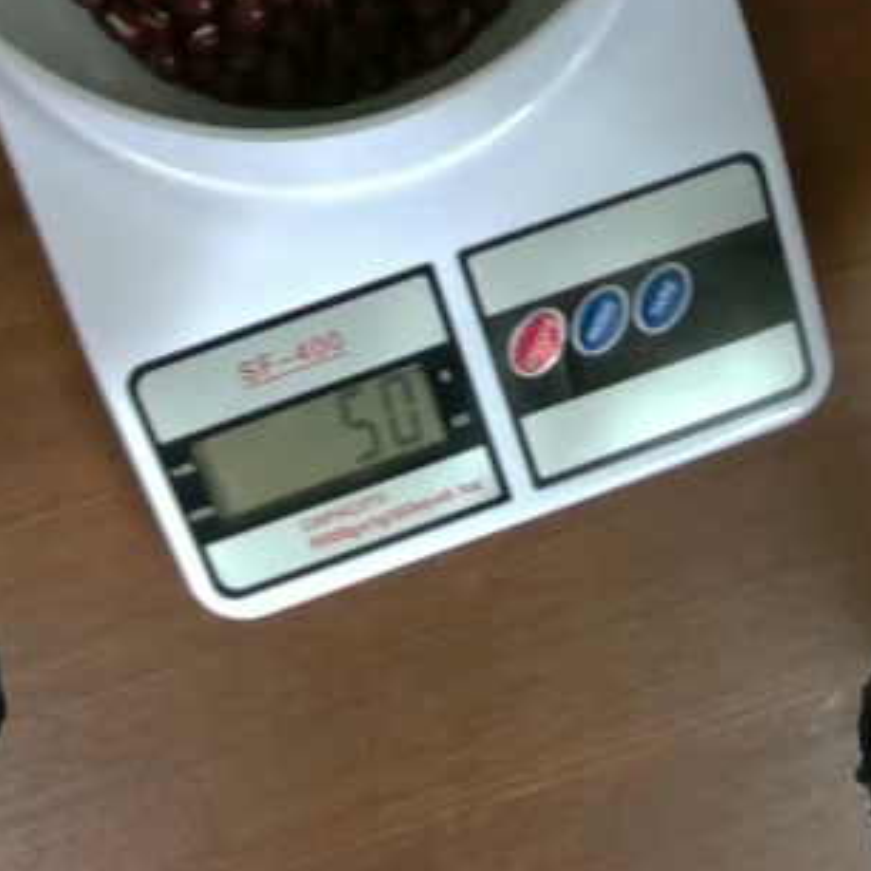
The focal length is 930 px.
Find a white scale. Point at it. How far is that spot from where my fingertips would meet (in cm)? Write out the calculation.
Where the fingertips would meet: pixel (439, 690), depth ≈ 9.5 cm
White scale: pixel (419, 345), depth ≈ 19.8 cm
Forward = object depth - fingertip depth = 19.8 - 9.5 = 10.3 cm
Right of the fingertips ≈ -0.5 cm
Down from the fingertips ≈ -3.7 cm
Total distance = sqrt(forward^2 + right^2 + down^2) = sqrt(10.3^2 + (-0.5)^2 + (-3.7)^2) = 11.0 cm
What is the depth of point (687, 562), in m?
0.227
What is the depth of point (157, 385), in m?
0.194
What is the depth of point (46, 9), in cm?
15.2
